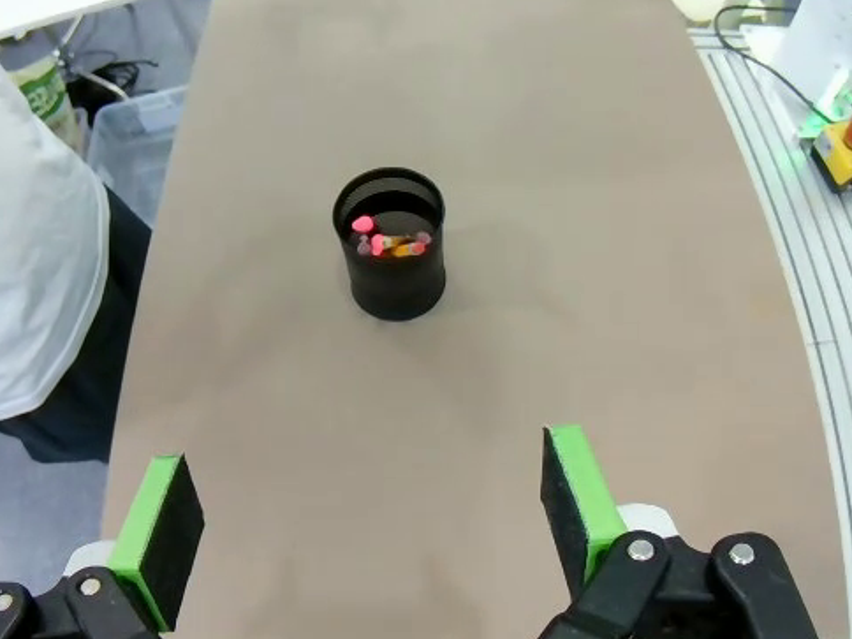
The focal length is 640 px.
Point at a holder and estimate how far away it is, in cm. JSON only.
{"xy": [391, 271], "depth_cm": 46.4}
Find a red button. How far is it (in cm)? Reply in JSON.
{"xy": [849, 134], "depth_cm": 63.0}
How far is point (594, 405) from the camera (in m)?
0.47
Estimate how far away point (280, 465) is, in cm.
48.1
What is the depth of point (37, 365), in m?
0.63
